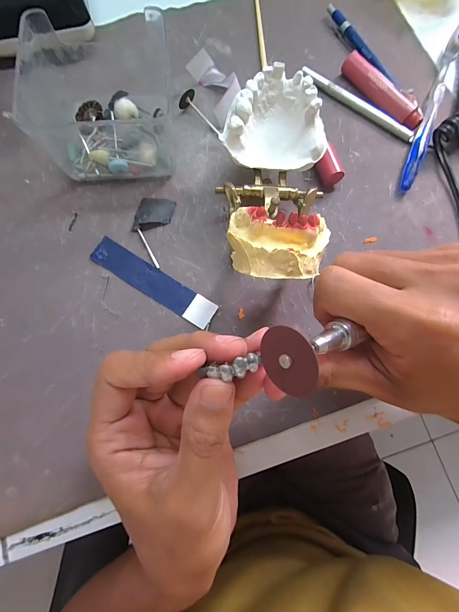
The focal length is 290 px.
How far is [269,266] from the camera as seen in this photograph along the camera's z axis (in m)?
0.152

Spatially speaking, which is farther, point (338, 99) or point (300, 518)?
point (300, 518)

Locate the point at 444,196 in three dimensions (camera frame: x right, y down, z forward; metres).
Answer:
(0.181, -0.092, 0.247)

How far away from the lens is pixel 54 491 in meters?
0.184

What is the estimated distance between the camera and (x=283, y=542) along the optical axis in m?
0.369

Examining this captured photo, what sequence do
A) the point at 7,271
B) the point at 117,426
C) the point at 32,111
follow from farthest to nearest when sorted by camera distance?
the point at 7,271, the point at 32,111, the point at 117,426

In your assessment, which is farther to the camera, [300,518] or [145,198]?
[300,518]

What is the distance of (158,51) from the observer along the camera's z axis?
0.887 feet

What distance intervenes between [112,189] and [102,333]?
118 mm

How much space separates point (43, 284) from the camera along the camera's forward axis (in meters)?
0.217

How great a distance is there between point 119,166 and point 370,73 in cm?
23.2

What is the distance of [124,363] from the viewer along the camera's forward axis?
125mm

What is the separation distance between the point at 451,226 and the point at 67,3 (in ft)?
1.162

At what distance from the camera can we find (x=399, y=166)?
0.250m

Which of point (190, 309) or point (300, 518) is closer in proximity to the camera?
point (190, 309)

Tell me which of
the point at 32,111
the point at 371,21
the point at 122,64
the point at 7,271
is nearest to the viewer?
the point at 32,111

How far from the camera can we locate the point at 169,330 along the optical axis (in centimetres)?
21.2

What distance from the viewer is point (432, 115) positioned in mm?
253

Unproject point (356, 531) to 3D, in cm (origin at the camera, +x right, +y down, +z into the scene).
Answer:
(16.0, 28.3, 36.8)

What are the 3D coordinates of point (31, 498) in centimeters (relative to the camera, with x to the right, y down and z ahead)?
(-12.4, 12.0, 18.3)

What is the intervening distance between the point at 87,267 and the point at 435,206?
11.26 inches

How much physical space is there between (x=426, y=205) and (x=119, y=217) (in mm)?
253

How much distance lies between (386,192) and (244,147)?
0.425 feet
